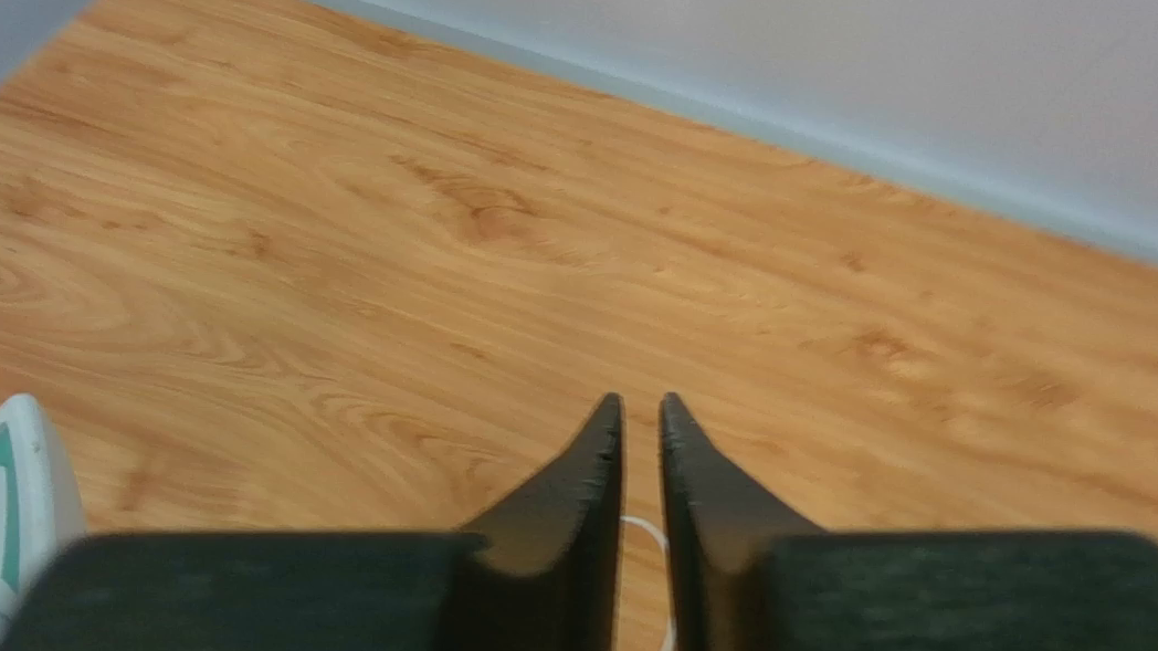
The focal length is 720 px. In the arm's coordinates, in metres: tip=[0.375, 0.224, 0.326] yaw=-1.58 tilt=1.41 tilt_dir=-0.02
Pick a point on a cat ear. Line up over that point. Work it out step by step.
Cat ear: at (0, 507)
Spot straight below the gripper: (628, 620)
Offset right in the image ≈ -0.133 m
Offset up in the image ≈ -0.019 m, ignoring height (the point only appears above the landing spot because of the viewpoint)
Image right, in the arm's axes = (cos(yaw), sin(yaw)) = (cos(-1.58), sin(-1.58)) = (-0.009, -1.000)
Image up, in the arm's axes = (-sin(yaw), cos(yaw)) = (1.000, -0.009)
Move = offset right × image right + offset up × image up = -0.133 × (-0.009, -1.000) + (-0.019) × (1.000, -0.009) = (-0.018, 0.133) m
New position = tip + move = (0.375, 0.224) + (-0.018, 0.133) = (0.357, 0.357) m
Distance to move = √((-0.018)² + 0.133²) = 0.134 m
Lined up to begin with (within 0.02 m)? 0.134 ≥ 0.02, so no
